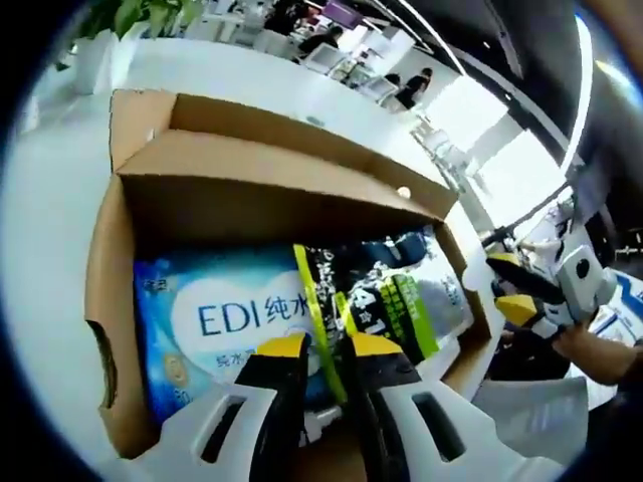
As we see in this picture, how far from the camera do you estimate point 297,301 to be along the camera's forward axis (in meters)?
0.136

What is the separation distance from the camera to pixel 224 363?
9.1 centimetres

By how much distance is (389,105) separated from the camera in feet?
9.621

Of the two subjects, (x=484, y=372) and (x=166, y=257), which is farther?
(x=484, y=372)

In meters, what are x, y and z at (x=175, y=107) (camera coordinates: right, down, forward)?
(-0.154, -0.133, 0.140)

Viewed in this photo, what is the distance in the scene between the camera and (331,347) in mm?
118

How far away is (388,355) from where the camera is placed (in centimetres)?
7.6

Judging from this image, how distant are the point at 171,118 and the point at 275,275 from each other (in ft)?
0.630

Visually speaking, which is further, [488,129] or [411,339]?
[488,129]

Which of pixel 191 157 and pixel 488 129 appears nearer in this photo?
pixel 191 157

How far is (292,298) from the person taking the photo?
135 millimetres

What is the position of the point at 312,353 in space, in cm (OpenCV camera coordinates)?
(-1.0, 7.0, 11.9)

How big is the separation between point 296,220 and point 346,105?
0.623m

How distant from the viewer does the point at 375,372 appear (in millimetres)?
65

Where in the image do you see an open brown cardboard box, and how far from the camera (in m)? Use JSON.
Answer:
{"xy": [251, 171], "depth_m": 0.110}

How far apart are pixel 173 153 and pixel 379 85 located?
338.0 centimetres

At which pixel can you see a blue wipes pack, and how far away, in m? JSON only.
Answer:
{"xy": [211, 311], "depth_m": 0.103}

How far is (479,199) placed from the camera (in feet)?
6.074

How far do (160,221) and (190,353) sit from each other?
7.1 cm
